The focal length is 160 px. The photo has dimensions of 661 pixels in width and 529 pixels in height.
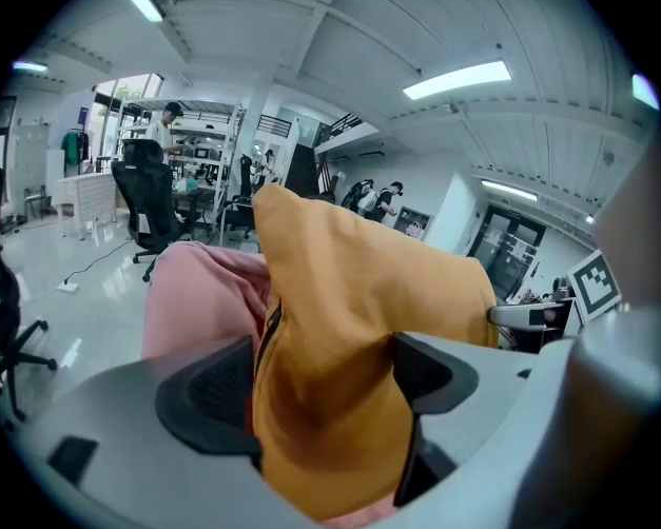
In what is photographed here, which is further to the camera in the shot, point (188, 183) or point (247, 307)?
point (188, 183)

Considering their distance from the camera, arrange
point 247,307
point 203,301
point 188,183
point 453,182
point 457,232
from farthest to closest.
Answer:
1. point 457,232
2. point 453,182
3. point 188,183
4. point 247,307
5. point 203,301

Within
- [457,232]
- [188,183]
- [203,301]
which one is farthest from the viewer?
[457,232]

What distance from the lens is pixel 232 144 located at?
6.134ft

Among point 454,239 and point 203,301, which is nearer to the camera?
point 203,301

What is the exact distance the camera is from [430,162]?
2839mm

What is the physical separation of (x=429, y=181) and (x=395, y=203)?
0.969m

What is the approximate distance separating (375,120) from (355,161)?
9.634ft

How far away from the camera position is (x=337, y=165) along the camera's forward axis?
5.881 metres

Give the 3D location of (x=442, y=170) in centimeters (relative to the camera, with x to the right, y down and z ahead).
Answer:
(234.8, -195.7, 263.7)

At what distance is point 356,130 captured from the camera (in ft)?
11.076

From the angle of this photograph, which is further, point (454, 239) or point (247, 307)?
point (454, 239)

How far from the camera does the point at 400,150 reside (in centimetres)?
351.1

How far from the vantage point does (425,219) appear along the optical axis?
2989 mm

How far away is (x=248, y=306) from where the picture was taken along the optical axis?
0.174m

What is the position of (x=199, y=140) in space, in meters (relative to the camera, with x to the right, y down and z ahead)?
(-1.782, -1.698, 1.437)

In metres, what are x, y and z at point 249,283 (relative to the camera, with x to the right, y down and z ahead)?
(-0.097, 0.024, 0.178)

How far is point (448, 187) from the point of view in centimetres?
256.8

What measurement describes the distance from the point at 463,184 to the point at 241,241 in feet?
14.622

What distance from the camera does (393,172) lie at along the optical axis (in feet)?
12.252

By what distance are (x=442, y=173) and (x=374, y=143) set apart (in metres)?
2.193

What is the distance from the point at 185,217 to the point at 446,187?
4112 mm

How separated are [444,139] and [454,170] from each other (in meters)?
0.636
